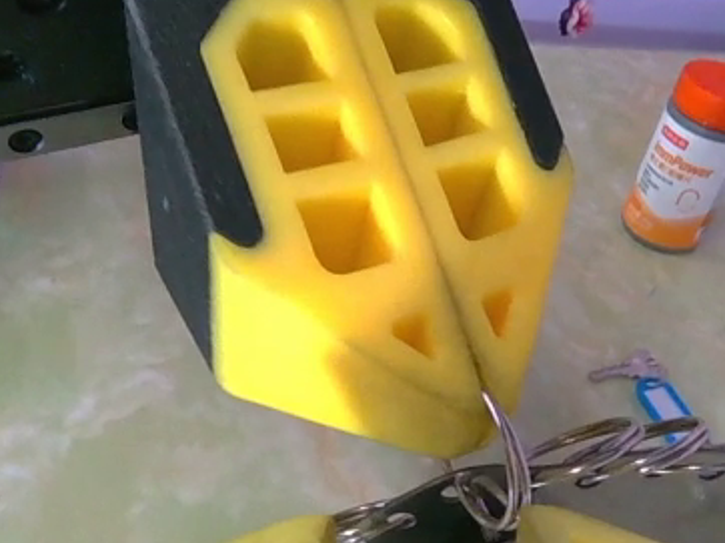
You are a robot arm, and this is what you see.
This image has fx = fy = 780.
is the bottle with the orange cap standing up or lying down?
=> standing upright
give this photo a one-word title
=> gripper
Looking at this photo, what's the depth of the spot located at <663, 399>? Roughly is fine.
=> 38 centimetres.
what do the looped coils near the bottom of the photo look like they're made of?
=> they look like they're made of shiny metal wire.
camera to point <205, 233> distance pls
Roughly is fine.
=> 9 centimetres.
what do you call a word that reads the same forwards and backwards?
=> a palindrome
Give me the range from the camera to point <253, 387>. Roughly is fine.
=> 11 centimetres.
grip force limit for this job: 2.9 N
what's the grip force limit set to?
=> 2.9 N
